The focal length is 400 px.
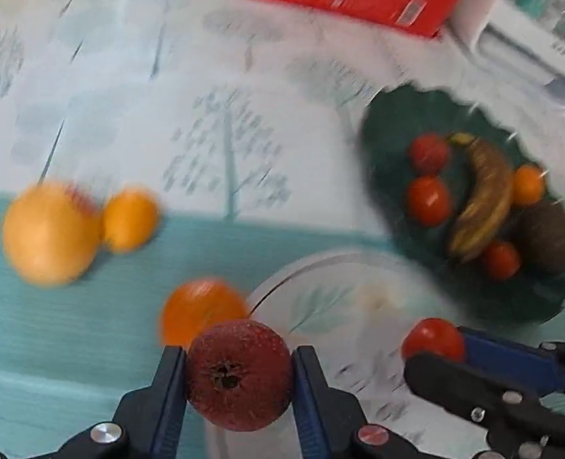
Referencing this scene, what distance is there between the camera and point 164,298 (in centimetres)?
21.3

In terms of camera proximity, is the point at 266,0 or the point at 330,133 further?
the point at 266,0

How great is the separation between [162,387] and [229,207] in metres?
0.176

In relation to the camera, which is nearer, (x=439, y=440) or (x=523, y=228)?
(x=439, y=440)

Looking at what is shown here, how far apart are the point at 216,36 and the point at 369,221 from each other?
0.233m

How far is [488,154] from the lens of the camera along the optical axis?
318 millimetres

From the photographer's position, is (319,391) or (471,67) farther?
(471,67)

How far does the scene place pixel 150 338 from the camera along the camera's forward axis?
0.199 m

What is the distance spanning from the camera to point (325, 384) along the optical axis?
0.094 metres

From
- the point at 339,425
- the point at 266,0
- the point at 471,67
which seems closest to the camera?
the point at 339,425

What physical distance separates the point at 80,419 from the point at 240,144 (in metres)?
0.211

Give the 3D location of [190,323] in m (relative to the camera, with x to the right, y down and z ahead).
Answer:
(-0.041, 0.043, 0.176)

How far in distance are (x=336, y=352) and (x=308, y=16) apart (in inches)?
15.29

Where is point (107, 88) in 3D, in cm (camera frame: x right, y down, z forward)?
(-13.6, -11.5, 28.6)

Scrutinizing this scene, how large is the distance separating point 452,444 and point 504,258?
0.140 meters

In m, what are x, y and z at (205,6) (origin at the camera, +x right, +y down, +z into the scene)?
(-0.077, -0.247, 0.391)

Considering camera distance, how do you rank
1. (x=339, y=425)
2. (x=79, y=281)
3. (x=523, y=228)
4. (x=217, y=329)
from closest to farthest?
(x=339, y=425), (x=217, y=329), (x=79, y=281), (x=523, y=228)

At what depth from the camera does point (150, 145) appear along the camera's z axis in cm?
26.6

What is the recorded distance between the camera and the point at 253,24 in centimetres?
39.0

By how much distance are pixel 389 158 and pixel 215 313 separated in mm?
194

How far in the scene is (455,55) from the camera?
0.506 metres

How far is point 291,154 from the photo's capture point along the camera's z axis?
297 mm

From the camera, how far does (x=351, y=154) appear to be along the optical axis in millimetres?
317
